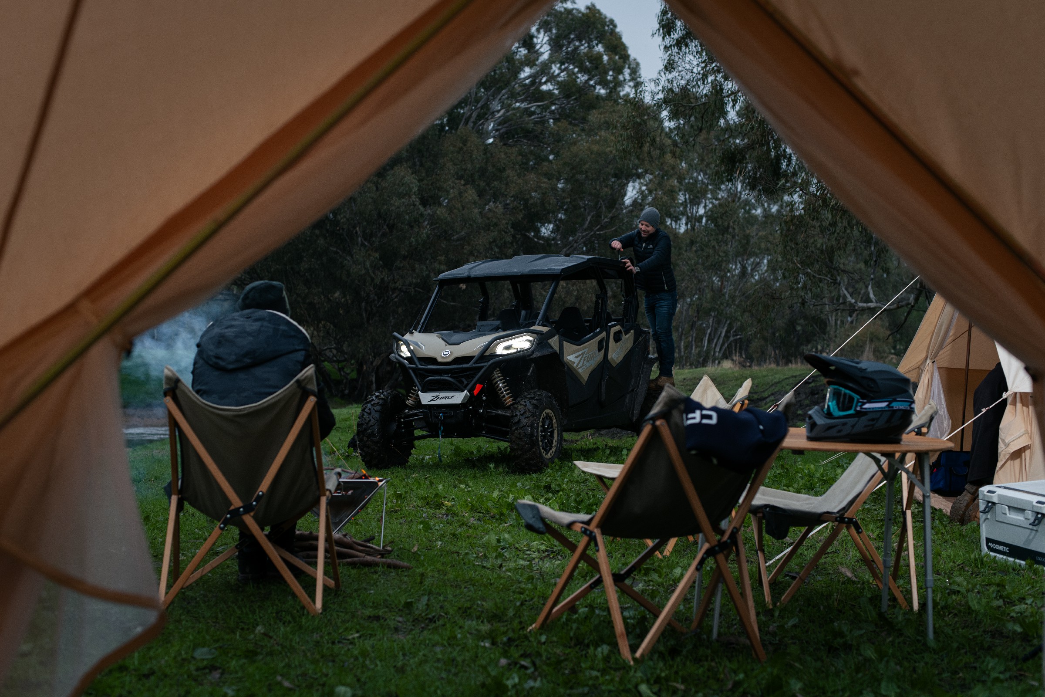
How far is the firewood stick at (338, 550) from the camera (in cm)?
460.2
